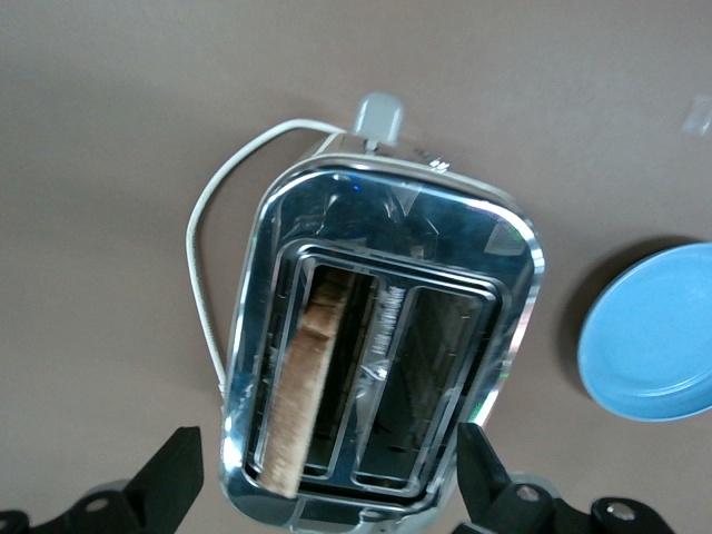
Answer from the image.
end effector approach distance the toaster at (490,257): 2.2 inches.
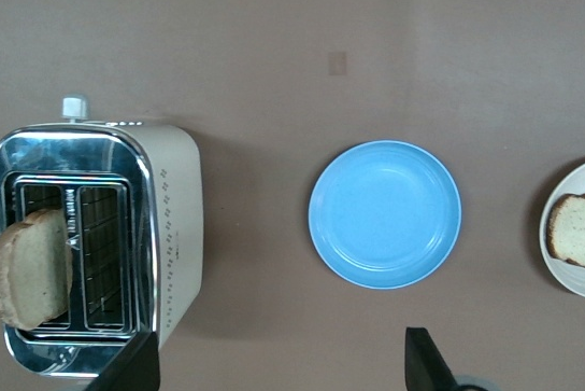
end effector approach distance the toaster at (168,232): 9.9 inches.
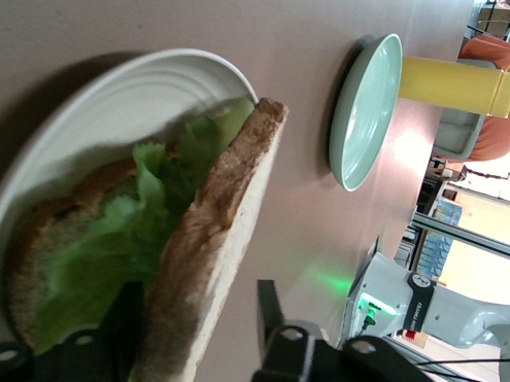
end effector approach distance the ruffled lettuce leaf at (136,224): 1.3 inches.
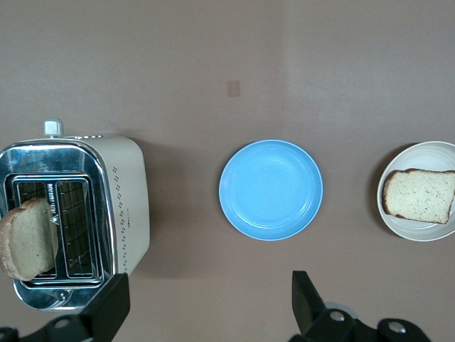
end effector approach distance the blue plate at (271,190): 14.9 inches.
